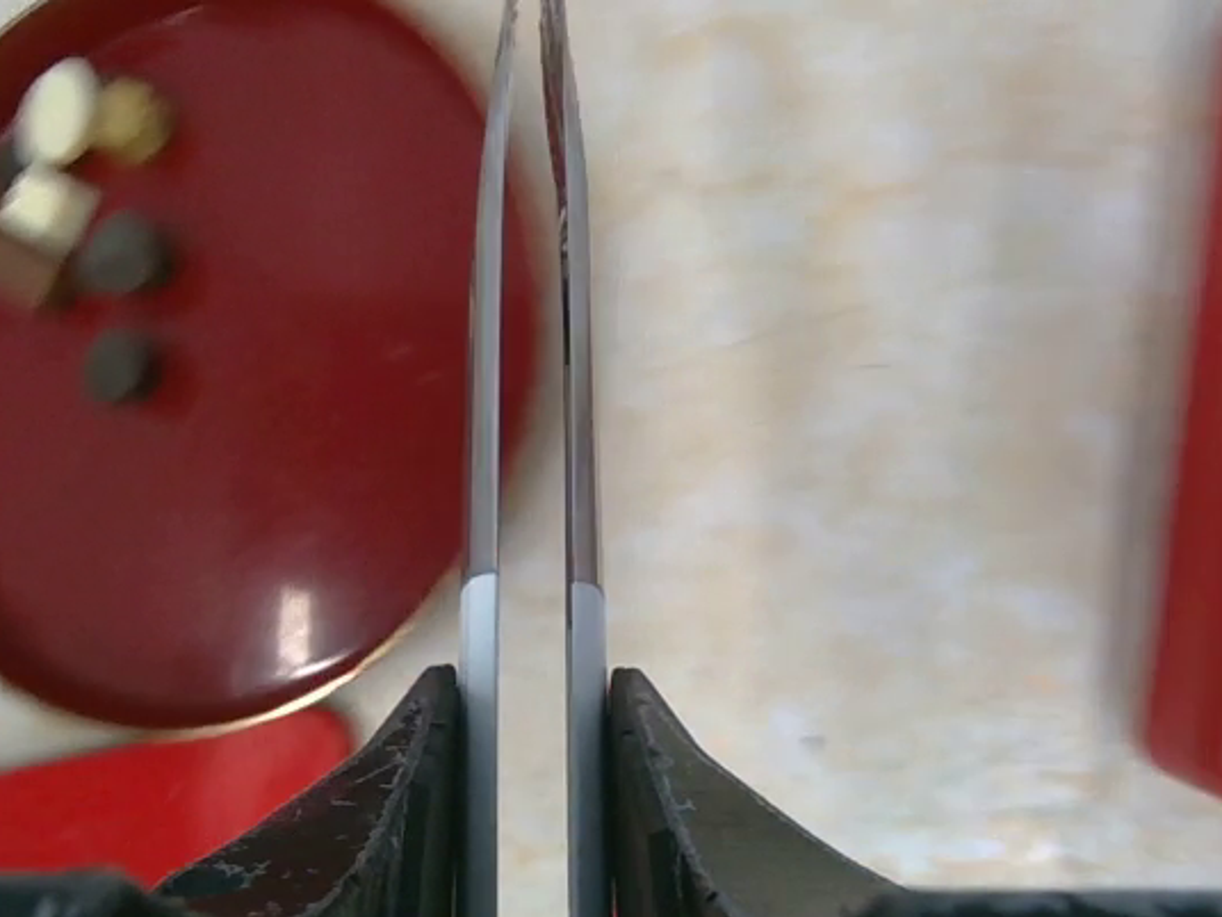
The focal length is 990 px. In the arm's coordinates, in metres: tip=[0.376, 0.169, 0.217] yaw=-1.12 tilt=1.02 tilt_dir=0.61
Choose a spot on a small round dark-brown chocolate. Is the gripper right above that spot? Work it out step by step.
Small round dark-brown chocolate: pixel (121, 263)
Where the gripper would land: (694, 684)
Error right in the image ≈ -0.214 m
Error up in the image ≈ 0.159 m
Image right, in the arm's axes = (cos(yaw), sin(yaw)) = (cos(-1.12), sin(-1.12)) = (0.436, -0.900)
Image up, in the arm's axes = (-sin(yaw), cos(yaw)) = (0.900, 0.436)
Move = error right · image right + error up · image up = -0.214 · (0.436, -0.900) + 0.159 · (0.900, 0.436) = (0.050, 0.262) m
New position = tip + move = (0.376, 0.169) + (0.050, 0.262) = (0.426, 0.431) m
Distance to move = √(0.050² + 0.262²) = 0.267 m
Lined up (within 0.02 m)? 0.267 ≥ 0.02, so no
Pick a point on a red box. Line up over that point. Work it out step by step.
Red box: pixel (1216, 523)
Where the gripper would land: (694, 684)
Error right in the image ≈ 0.148 m
Error up in the image ≈ 0.044 m
Image right, in the arm's axes = (cos(yaw), sin(yaw)) = (cos(-1.12), sin(-1.12)) = (0.436, -0.900)
Image up, in the arm's axes = (-sin(yaw), cos(yaw)) = (0.900, 0.436)
Move = error right · image right + error up · image up = 0.148 · (0.436, -0.900) + 0.044 · (0.900, 0.436) = (0.104, -0.114) m
New position = tip + move = (0.376, 0.169) + (0.104, -0.114) = (0.480, 0.055) m
Distance to move = √(0.104² + (-0.114)²) = 0.154 m
Lined up to begin with (within 0.02 m)? 0.154 ≥ 0.02, so no
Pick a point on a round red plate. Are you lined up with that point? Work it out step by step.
Round red plate: pixel (174, 553)
Where the gripper would land: (694, 684)
Error right in the image ≈ -0.203 m
Error up in the image ≈ 0.049 m
Image right, in the arm's axes = (cos(yaw), sin(yaw)) = (cos(-1.12), sin(-1.12)) = (0.436, -0.900)
Image up, in the arm's axes = (-sin(yaw), cos(yaw)) = (0.900, 0.436)
Move = error right · image right + error up · image up = -0.203 · (0.436, -0.900) + 0.049 · (0.900, 0.436) = (-0.044, 0.204) m
New position = tip + move = (0.376, 0.169) + (-0.044, 0.204) = (0.332, 0.373) m
Distance to move = √((-0.044)² + 0.204²) = 0.209 m
Lined up (within 0.02 m)? 0.209 ≥ 0.02, so no
